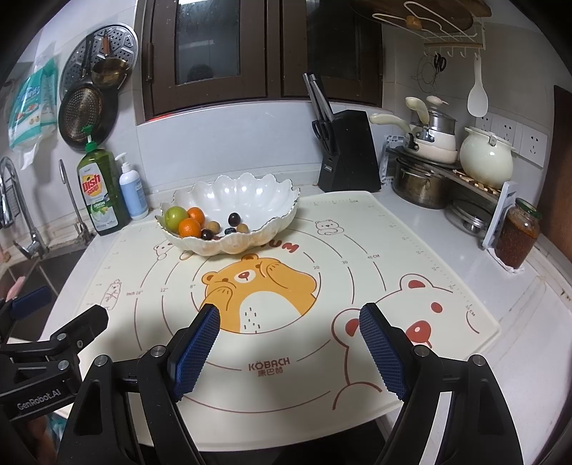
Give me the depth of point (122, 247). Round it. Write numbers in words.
Forty centimetres.
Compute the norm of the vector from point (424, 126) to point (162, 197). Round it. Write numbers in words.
Seventy-four centimetres.
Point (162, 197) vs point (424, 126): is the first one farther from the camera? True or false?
True.
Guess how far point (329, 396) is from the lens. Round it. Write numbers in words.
Eighteen centimetres.
